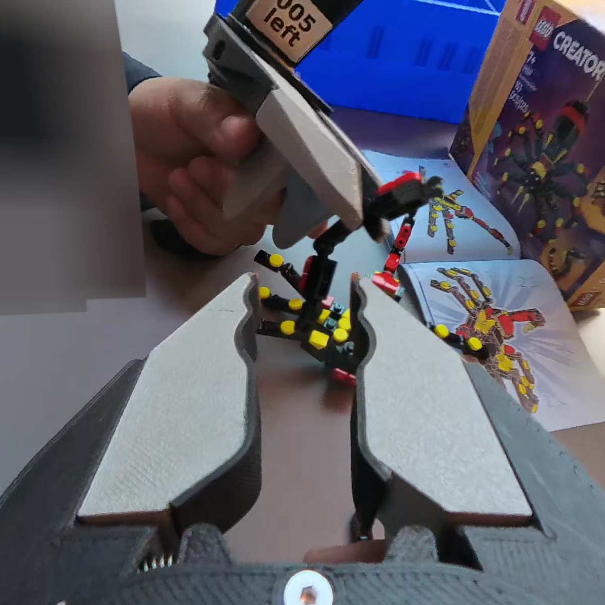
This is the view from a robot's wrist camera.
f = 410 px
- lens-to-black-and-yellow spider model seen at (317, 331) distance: 21.9 cm
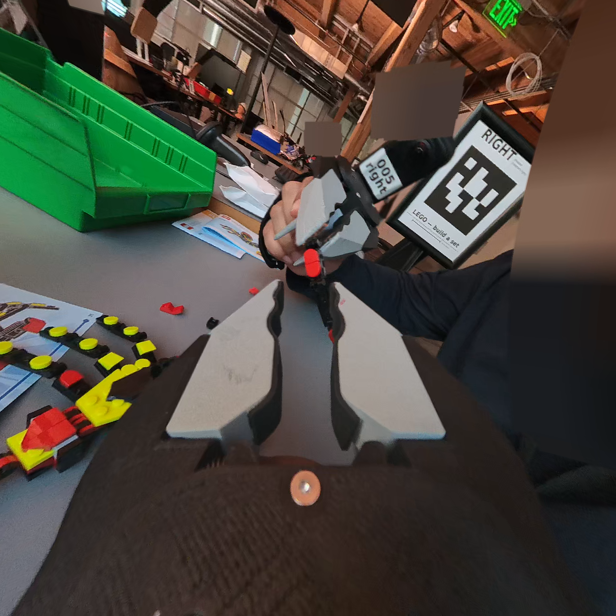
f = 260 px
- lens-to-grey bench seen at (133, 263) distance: 25.9 cm
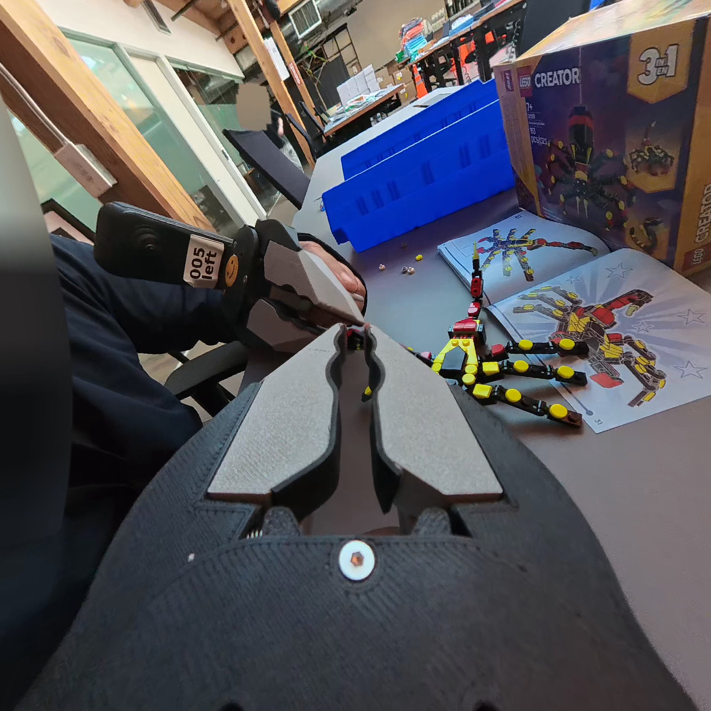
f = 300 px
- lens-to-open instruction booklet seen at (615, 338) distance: 19.0 cm
